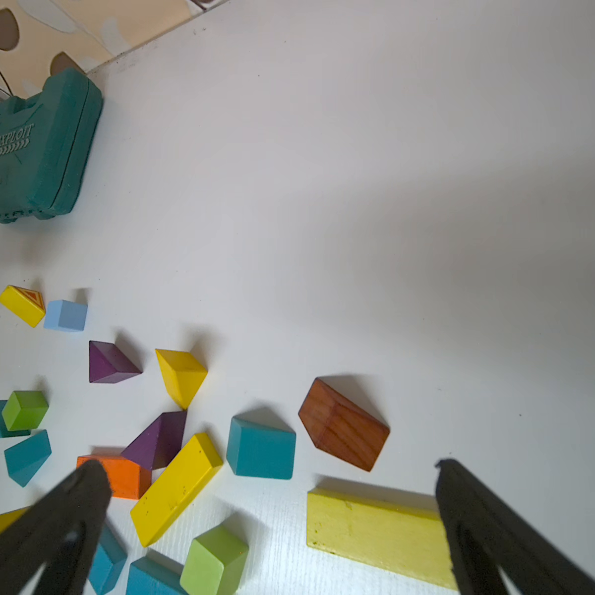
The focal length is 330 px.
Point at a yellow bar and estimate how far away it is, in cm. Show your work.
Pixel: (174, 490)
Edges: (137, 532), (212, 445)
Size in the image = sqrt((212 - 137)^2 + (532 - 445)^2) = 115 px
Real size: about 9.3 cm
Depth = focal length * real size / size in the image = 330 * 9.3 / 115 = 26.7 cm
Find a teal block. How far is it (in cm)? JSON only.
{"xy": [260, 445], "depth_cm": 23.2}
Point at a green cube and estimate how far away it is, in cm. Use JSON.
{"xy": [25, 410], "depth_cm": 36.7}
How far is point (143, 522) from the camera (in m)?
0.271
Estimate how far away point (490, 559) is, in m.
0.076
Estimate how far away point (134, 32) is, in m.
0.505
